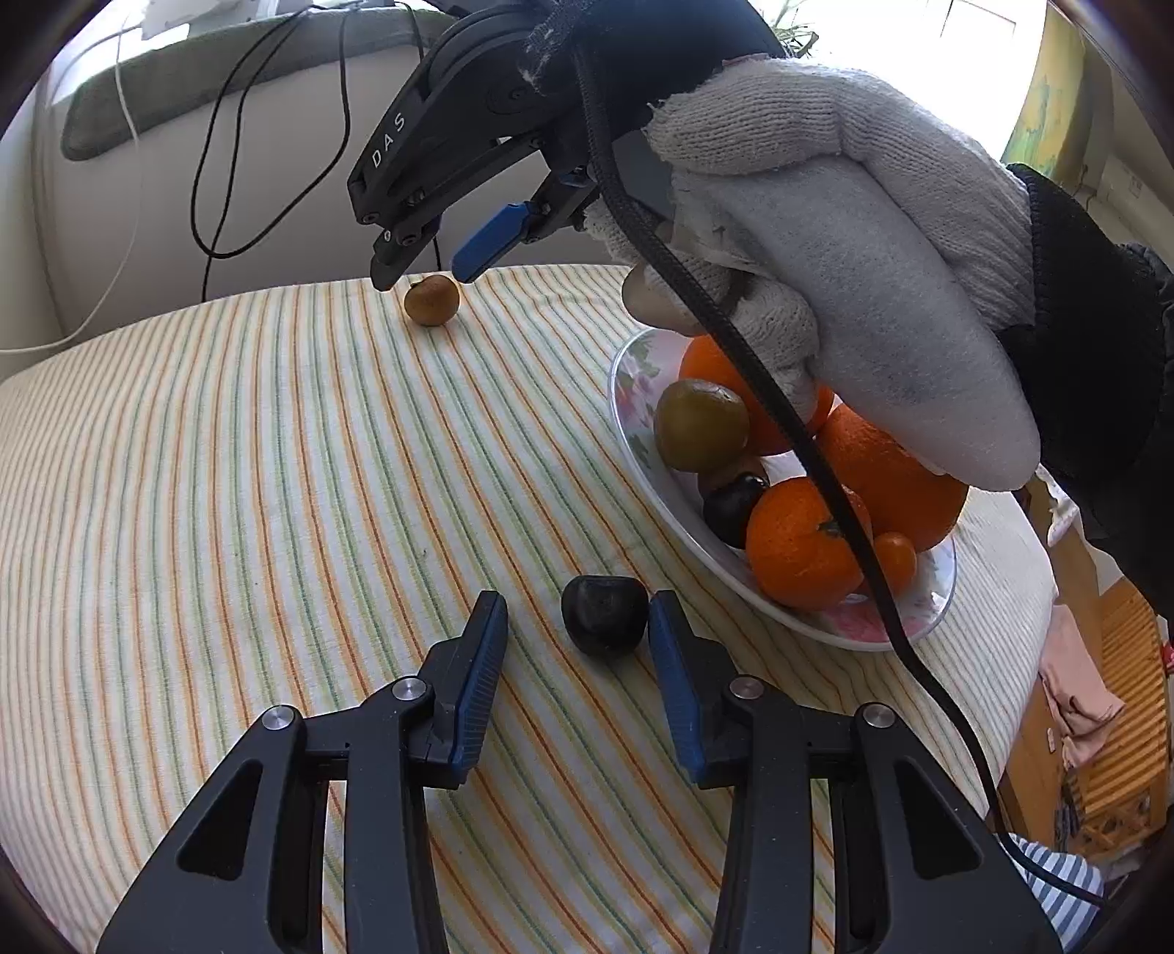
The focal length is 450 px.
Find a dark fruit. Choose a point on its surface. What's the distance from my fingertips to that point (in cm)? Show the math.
Where the fingertips would meet: pixel (577, 605), depth ≈ 13.1 cm
Dark fruit: pixel (605, 610), depth ≈ 11.5 cm
Forward = object depth − fingertip depth = 11.5 − 13.1 = -1.6 cm
Right of the fingertips ≈ 0.8 cm
Down from the fingertips ≈ -0.3 cm
Straight-line distance = √(forward² + right² + down²) = √((-1.6)² + 0.8² + (-0.3)²) = 1.8 cm
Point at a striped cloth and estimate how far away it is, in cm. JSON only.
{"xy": [258, 498], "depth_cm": 12.4}
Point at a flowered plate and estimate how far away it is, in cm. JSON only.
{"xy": [646, 365], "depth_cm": 18.0}
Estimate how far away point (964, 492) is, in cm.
13.2
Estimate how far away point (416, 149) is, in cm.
9.8
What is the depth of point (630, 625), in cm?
11.6
